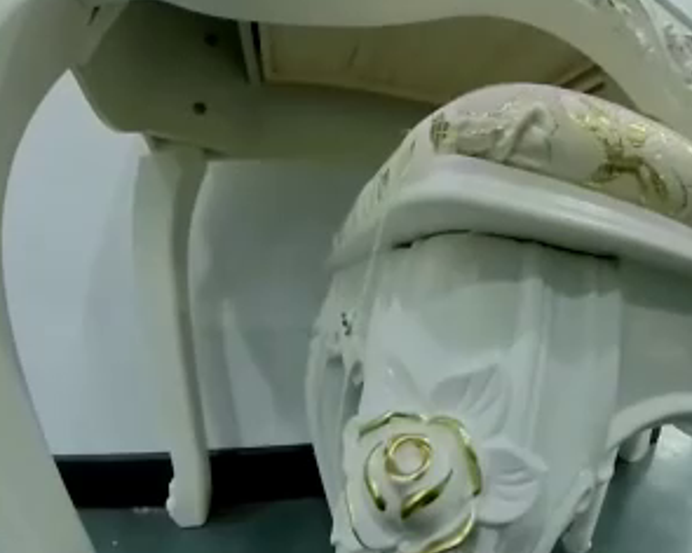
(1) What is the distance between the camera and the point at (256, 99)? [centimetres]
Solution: The z-distance from the camera to the point at (256, 99) is 46.1 centimetres.
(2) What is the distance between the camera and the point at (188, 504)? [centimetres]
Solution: The point at (188, 504) sits 45.6 centimetres from the camera.
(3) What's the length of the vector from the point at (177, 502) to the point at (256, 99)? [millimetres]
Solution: The Euclidean distance from the point at (177, 502) to the point at (256, 99) measures 566 millimetres.
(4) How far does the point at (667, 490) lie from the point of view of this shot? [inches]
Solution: The z-distance from the camera to the point at (667, 490) is 17.7 inches.
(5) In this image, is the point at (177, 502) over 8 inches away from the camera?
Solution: yes
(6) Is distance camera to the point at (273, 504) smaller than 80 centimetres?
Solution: yes
